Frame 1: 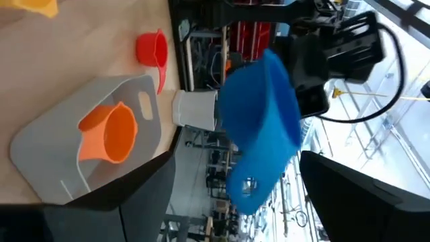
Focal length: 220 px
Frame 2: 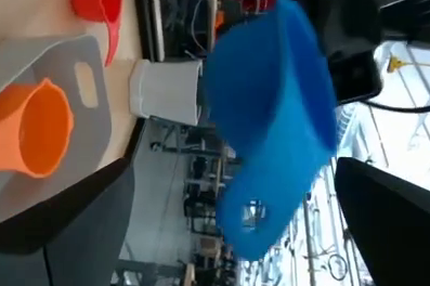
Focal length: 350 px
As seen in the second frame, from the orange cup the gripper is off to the right.
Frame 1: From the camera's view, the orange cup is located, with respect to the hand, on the left.
